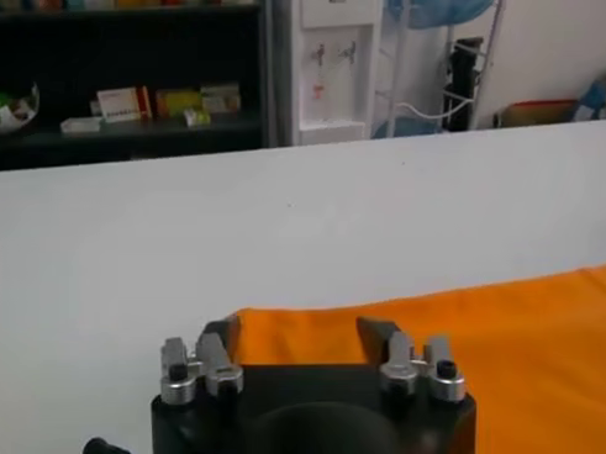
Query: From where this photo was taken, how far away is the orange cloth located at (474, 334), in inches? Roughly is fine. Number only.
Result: 9
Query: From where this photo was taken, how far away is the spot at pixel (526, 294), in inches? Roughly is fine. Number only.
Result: 10
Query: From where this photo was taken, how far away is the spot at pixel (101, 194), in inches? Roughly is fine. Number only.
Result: 14
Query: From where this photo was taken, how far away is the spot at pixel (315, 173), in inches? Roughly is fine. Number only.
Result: 16
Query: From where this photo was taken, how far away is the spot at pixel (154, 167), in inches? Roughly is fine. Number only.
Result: 16
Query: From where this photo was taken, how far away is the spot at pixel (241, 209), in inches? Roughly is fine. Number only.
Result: 14
